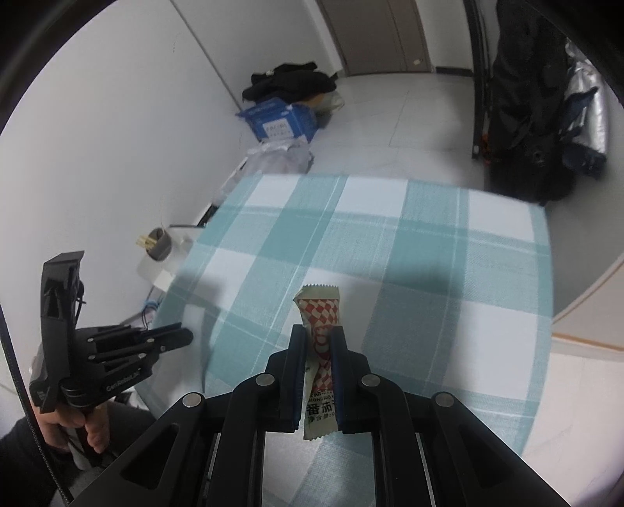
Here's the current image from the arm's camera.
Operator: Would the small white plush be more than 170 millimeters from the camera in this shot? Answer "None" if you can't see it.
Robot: None
Operator: What distance separates the teal-and-white checked tablecloth at (429, 254) from the camera? Answer "None" if you can't see it.
Robot: Close to 197 millimeters.
Operator: Looking at this photo, what's the depth of the cream snack wrapper? Answer "None" if you can't see it.
Robot: 127 millimeters, roughly.
Operator: With point (338, 242) as zero, what's the depth of point (369, 148)?
Robot: 747 millimeters more distance.
